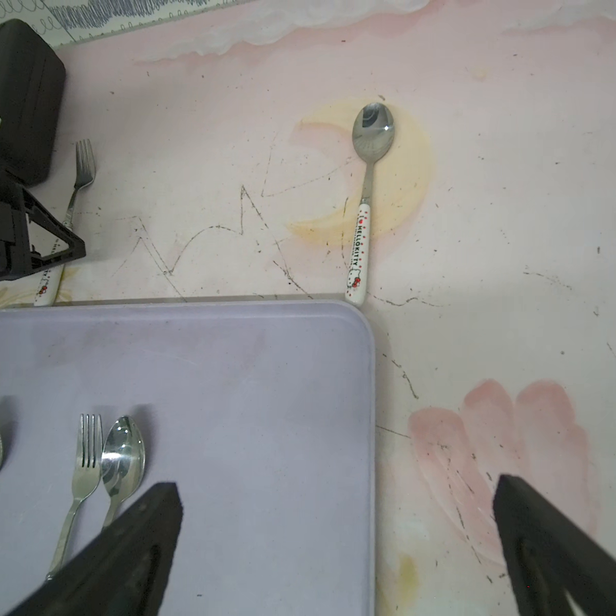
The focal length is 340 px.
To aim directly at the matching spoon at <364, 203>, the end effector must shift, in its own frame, up.
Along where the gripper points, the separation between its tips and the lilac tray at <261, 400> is 0.13 m.
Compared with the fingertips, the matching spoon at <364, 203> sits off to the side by 0.02 m to the right.
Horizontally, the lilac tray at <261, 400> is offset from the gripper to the left.
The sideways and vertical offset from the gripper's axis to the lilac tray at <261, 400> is 0.05 m to the left and 0.08 m down.
